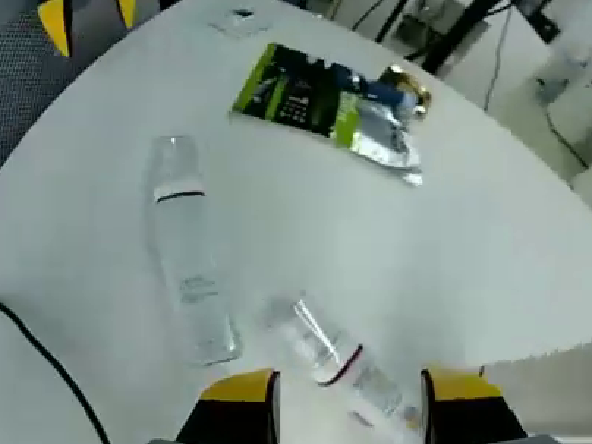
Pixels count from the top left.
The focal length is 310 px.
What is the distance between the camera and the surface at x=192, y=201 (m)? ~0.149 m
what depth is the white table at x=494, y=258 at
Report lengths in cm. ~23.6 cm
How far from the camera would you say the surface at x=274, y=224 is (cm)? ~18.8 cm
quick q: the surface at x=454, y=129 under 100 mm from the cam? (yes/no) No
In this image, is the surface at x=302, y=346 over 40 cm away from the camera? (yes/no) No
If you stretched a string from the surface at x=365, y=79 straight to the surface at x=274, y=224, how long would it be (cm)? ~18.7 cm
